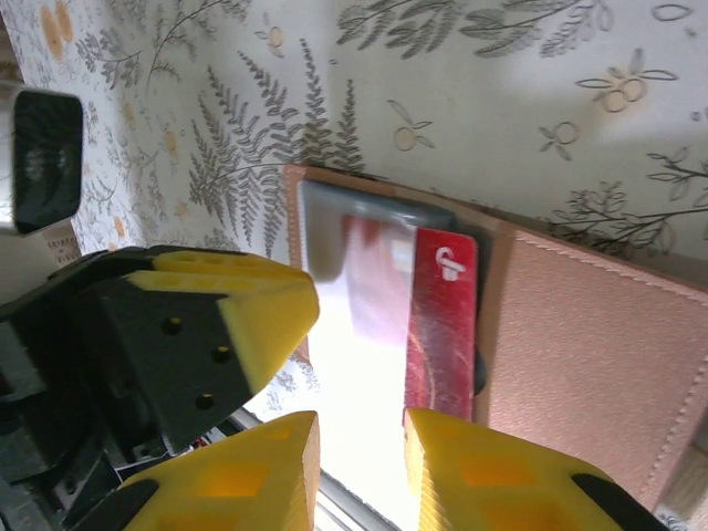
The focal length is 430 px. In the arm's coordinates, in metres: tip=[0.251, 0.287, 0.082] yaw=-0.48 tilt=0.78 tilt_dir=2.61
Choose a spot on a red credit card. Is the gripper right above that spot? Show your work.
Red credit card: pixel (444, 303)
Where the gripper would land: (495, 326)
Error right in the image ~ -0.017 m
Error up in the image ~ 0.004 m
Image right, in the arm's axes = (cos(yaw), sin(yaw)) = (cos(-0.48), sin(-0.48)) = (0.887, -0.462)
Image up, in the arm's axes = (-sin(yaw), cos(yaw)) = (0.462, 0.887)
Move = error right * image right + error up * image up = -0.017 * (0.887, -0.462) + 0.004 * (0.462, 0.887) = (-0.013, 0.011) m
Goal = tip + move = (0.251, 0.287) + (-0.013, 0.011) = (0.238, 0.298) m
Length of the move = sqrt((-0.013)**2 + 0.011**2) = 0.017 m
Lined up (within 0.02 m)? 0.017 < 0.02, so yes
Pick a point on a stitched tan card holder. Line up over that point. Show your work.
Stitched tan card holder: pixel (593, 342)
Where the gripper would land: (495, 326)
Error right in the image ~ 0.026 m
Error up in the image ~ 0.004 m
Image right, in the arm's axes = (cos(yaw), sin(yaw)) = (cos(-0.48), sin(-0.48)) = (0.887, -0.462)
Image up, in the arm's axes = (-sin(yaw), cos(yaw)) = (0.462, 0.887)
Move = error right * image right + error up * image up = 0.026 * (0.887, -0.462) + 0.004 * (0.462, 0.887) = (0.025, -0.008) m
Goal = tip + move = (0.251, 0.287) + (0.025, -0.008) = (0.276, 0.279) m
Length of the move = sqrt(0.025**2 + (-0.008)**2) = 0.026 m
Lined up before the move (within 0.02 m)? 0.026 >= 0.02, so no
